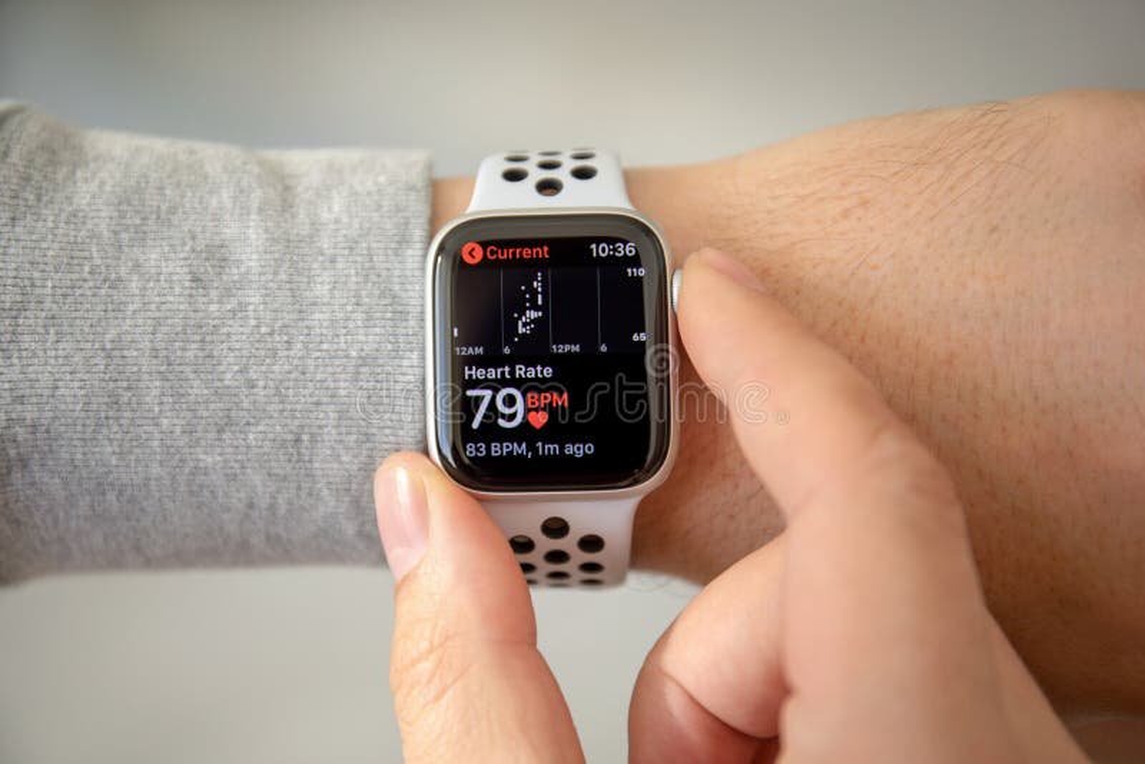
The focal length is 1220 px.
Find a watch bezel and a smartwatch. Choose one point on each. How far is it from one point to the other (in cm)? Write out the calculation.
Watch bezel: at (434, 368), depth ≈ 18.5 cm
Smartwatch: at (554, 359), depth ≈ 18.5 cm
Gap across the image ≈ 1.8 cm
Depth gap = 18.5 - 18.5 = 0.0 cm
Straight-line distance = sqrt(gap across the image^2 + depth gap^2) = sqrt(1.8^2 + 0.0^2) = 1.8 cm
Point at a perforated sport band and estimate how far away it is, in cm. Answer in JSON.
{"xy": [558, 522], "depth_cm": 19.3}
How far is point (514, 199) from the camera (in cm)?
19.1
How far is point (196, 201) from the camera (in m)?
0.195
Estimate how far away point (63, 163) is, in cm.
19.6
